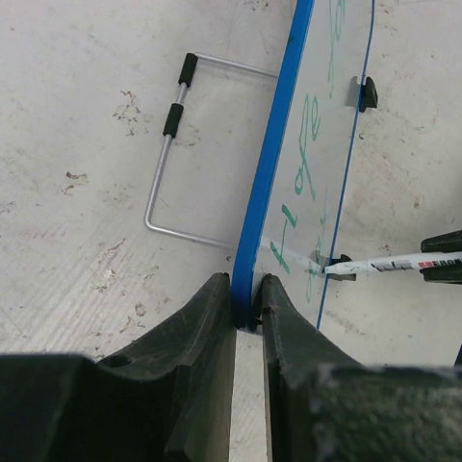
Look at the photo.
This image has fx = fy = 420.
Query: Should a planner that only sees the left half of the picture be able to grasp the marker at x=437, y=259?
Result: No
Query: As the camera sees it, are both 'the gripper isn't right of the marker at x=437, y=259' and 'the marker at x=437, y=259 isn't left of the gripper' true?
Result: Yes
